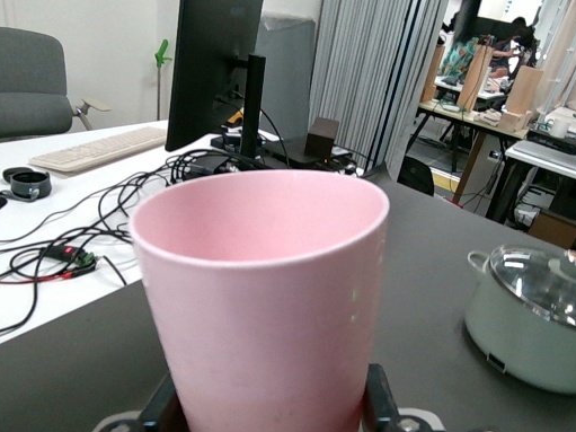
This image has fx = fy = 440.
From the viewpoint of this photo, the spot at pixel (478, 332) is 27.7 in away.
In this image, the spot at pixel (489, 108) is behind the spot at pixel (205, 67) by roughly 69.9 in.
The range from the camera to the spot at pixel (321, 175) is 5.6 in.
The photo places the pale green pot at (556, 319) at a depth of 23.4 in.
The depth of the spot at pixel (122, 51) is 96.2 in.
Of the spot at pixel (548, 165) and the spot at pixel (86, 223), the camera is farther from the spot at pixel (548, 165).
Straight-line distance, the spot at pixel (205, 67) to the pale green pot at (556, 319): 31.1 in.
